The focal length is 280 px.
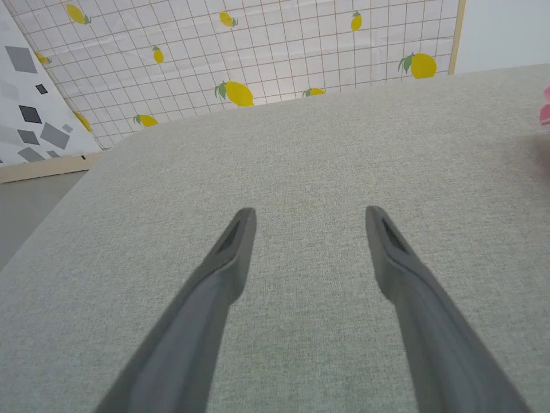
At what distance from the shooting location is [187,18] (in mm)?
770

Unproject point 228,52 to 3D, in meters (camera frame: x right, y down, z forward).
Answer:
(-0.138, -0.459, 0.824)

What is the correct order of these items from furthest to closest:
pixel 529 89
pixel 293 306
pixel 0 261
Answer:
pixel 0 261, pixel 529 89, pixel 293 306

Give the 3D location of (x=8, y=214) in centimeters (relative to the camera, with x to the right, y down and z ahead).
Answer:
(-98.8, 3.1, 108.4)

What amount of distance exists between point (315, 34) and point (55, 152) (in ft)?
3.51

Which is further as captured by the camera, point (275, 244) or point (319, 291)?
point (275, 244)

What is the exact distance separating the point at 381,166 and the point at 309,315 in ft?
0.47

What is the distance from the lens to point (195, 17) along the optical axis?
76.6 cm

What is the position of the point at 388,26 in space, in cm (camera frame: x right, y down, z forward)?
(32.1, -51.4, 74.3)

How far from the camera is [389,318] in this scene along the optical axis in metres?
0.16

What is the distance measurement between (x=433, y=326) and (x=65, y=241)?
32.4 centimetres

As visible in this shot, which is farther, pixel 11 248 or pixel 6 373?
pixel 11 248

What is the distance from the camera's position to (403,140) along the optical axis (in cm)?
26.0

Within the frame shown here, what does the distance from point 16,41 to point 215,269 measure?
1184 mm

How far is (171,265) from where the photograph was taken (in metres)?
0.22

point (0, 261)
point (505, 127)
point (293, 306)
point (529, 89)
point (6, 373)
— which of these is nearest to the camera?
point (293, 306)

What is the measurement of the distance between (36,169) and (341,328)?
1.47m

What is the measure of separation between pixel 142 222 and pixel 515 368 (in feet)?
0.94

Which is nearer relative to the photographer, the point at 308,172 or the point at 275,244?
the point at 275,244

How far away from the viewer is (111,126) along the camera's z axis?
3.364ft

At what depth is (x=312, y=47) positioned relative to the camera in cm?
80.0

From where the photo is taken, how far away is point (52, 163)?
3.824ft

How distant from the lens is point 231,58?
0.83m
